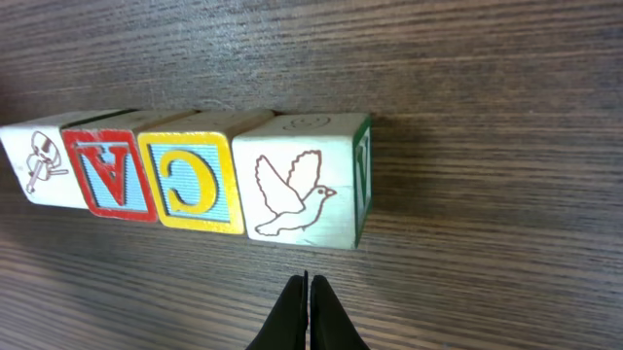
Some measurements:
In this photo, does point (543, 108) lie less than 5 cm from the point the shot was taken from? no
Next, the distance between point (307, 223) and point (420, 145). 41 mm
